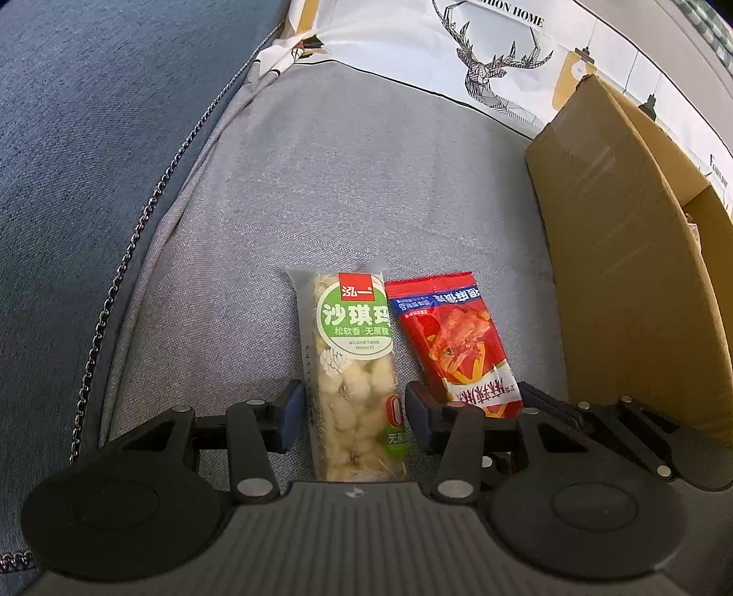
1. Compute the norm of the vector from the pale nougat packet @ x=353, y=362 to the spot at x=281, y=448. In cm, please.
Estimated: 4.6cm.
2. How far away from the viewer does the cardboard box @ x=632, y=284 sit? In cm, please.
Roughly 16.2cm.
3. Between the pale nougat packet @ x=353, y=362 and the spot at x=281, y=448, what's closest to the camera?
That's the spot at x=281, y=448.
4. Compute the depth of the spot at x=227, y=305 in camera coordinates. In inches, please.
About 7.3in from the camera.
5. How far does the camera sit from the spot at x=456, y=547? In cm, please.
It's roughly 4.4cm from the lens.
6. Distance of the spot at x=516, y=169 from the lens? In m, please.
I'd say 0.308m.
